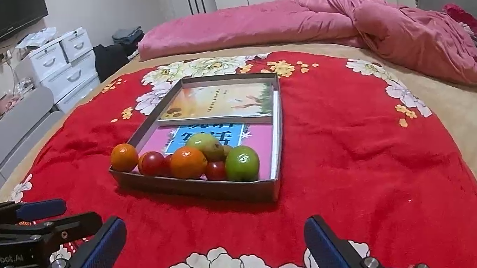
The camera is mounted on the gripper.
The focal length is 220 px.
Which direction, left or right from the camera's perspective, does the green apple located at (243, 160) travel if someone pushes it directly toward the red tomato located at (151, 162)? left
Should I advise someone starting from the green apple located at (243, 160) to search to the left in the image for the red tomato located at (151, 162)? yes
